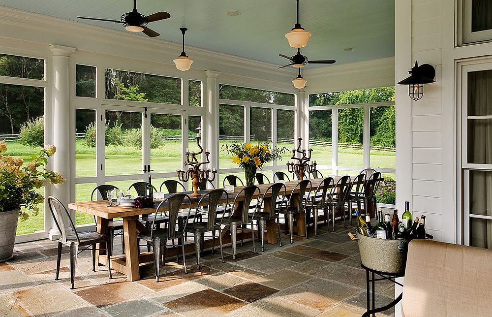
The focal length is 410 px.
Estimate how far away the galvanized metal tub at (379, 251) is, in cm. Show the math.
Opposite edges: (359, 251), (406, 258)
Physical size ≈ 30.5 cm
Size in the image = sqrt((406 - 359)^2 + (258 - 251)^2) = 48 px
Depth = focal length * physical size / size in the image = 410 * 30.5 / 48 = 260.5 cm
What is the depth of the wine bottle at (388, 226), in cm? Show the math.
Opposite edges: (387, 212), (390, 239)
Physical size ≈ 17.7 cm
Size in the image = sqrt((390 - 387)^2 + (239 - 212)^2) = 27 px
Depth = focal length * physical size / size in the image = 410 * 17.7 / 27 = 268.8 cm
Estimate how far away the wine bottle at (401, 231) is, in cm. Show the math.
Opposite edges: (400, 221), (400, 239)
Physical size ≈ 11.6 cm
Size in the image = 239 - 221 = 18 px
Depth = focal length * physical size / size in the image = 410 * 11.6 / 18 = 264.2 cm
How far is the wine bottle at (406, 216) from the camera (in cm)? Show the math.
Opposite edges: (408, 201), (406, 229)
Physical size ≈ 19.2 cm
Size in the image = sqrt((408 - 406)^2 + (229 - 201)^2) = 28 px
Depth = focal length * physical size / size in the image = 410 * 19.2 / 28 = 281.1 cm
